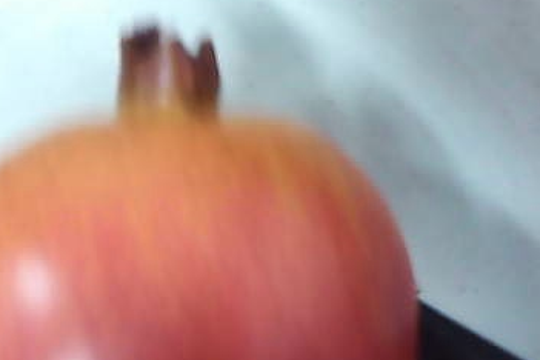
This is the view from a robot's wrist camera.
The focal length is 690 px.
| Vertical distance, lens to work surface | 15 cm |
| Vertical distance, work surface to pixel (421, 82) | 0 cm |
